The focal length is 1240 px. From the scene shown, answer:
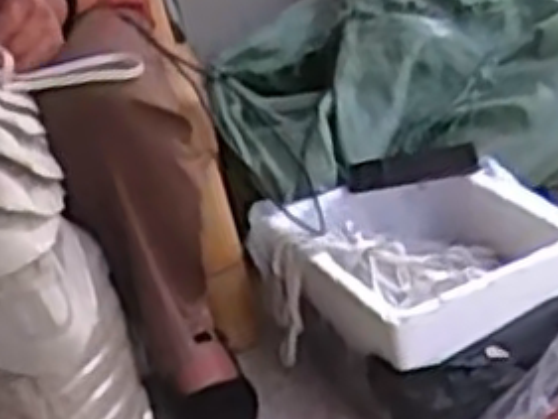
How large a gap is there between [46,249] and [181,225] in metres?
0.201

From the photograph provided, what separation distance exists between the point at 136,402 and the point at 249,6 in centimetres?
96.4

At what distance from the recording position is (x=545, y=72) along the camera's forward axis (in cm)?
157.9

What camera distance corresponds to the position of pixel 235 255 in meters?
1.487

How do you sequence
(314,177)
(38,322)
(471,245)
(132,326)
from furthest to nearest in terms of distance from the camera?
1. (314,177)
2. (471,245)
3. (132,326)
4. (38,322)

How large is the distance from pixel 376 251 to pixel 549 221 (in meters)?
0.204

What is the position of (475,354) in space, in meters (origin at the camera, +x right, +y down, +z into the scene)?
(0.198, 0.146, 1.241)

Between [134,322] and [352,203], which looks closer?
[134,322]

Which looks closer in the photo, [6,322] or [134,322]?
[6,322]

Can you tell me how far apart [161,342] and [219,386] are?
13.1cm

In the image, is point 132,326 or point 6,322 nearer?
point 6,322

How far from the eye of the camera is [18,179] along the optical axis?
106.3cm

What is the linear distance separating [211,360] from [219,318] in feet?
0.350

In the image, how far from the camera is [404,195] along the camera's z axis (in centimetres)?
155.8

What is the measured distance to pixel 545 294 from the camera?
125.2cm

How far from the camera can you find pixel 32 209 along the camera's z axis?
1084mm

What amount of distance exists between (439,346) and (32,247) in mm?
411

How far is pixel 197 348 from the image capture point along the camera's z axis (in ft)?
4.494

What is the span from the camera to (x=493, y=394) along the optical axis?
1256mm

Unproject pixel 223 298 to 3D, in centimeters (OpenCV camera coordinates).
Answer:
(-6.5, 10.6, 148.5)

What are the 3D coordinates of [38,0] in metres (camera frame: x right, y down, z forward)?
(-0.224, -0.195, 1.180)

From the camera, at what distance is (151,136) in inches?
46.25

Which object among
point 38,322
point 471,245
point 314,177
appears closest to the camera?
point 38,322
